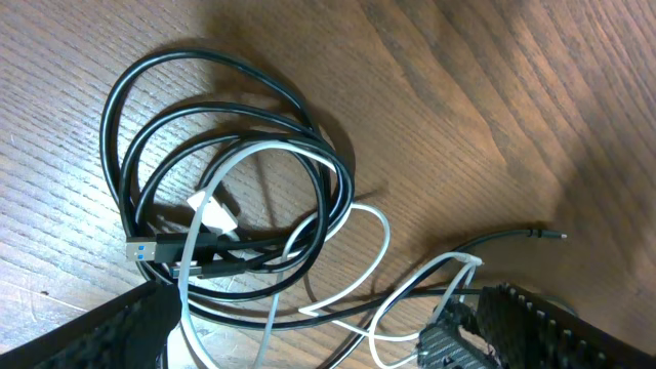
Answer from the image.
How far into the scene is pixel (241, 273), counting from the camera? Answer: ~17.4 cm
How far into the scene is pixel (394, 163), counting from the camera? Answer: ~18.8 cm
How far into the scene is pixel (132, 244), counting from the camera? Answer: ~15.3 cm
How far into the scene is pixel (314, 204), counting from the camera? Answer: ~18.5 cm
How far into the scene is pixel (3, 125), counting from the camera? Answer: ~13.8 cm
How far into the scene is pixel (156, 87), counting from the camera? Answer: ~14.6 cm
